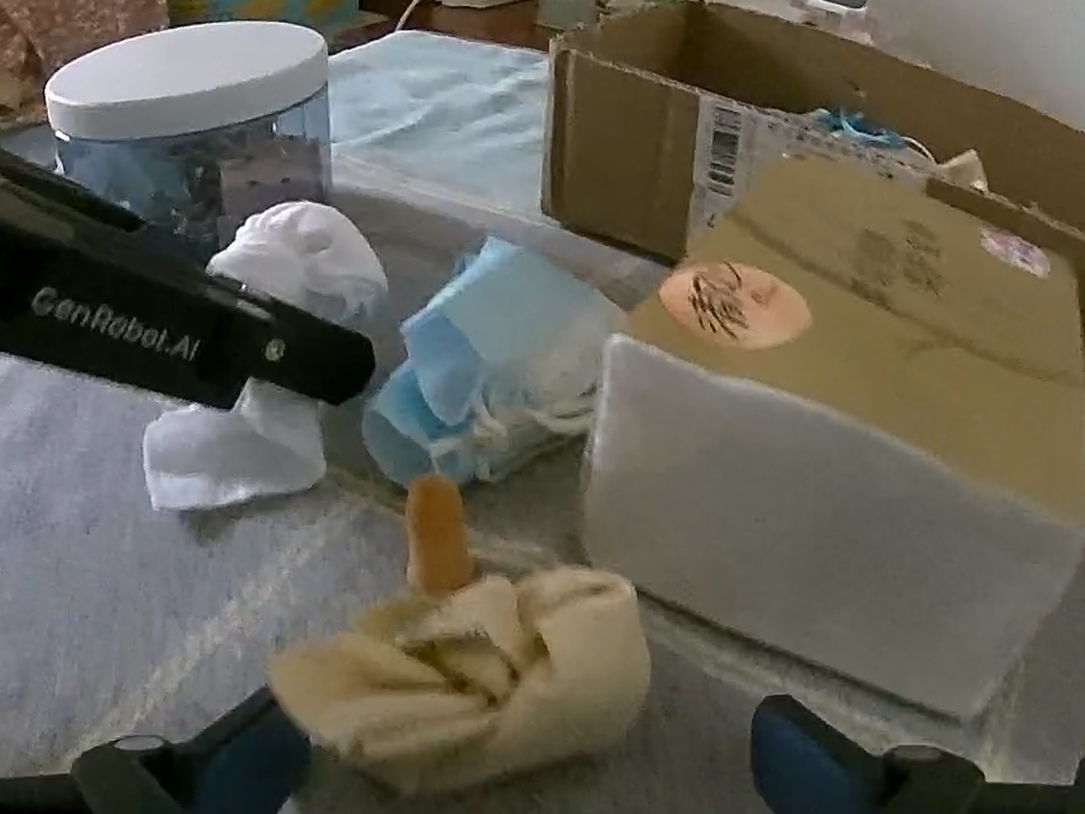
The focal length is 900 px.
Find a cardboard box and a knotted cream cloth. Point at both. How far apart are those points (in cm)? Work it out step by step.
Cardboard box: pixel (838, 449), depth ~ 14.7 cm
Knotted cream cloth: pixel (485, 682), depth ~ 14.1 cm
Difference across the image ~ 7.1 cm
Depth difference = 14.7 - 14.1 = 0.6 cm
Straight-line distance = sqrt(difference across the image**2 + depth difference**2) = sqrt(7.1**2 + 0.6**2) = 7.1 cm
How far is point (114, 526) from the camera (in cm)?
19.4
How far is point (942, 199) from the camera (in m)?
0.231
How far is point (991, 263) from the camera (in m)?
0.196
